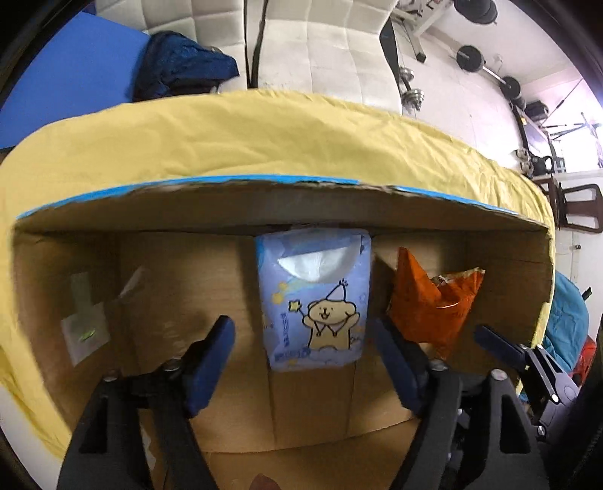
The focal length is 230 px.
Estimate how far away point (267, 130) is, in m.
0.160
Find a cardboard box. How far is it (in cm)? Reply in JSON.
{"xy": [319, 429], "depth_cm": 19.6}
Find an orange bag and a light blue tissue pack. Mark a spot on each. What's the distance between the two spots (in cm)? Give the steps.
Orange bag: pixel (430, 310), depth ~ 14.9 cm
Light blue tissue pack: pixel (315, 273), depth ~ 13.8 cm
Offset across the image ~ 9.1 cm
Depth offset = 14.9 - 13.8 = 1.1 cm
Distance = sqrt(offset across the image**2 + depth offset**2) = sqrt(9.1**2 + 1.1**2) = 9.2 cm
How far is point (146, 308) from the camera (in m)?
0.148
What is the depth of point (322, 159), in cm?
17.1
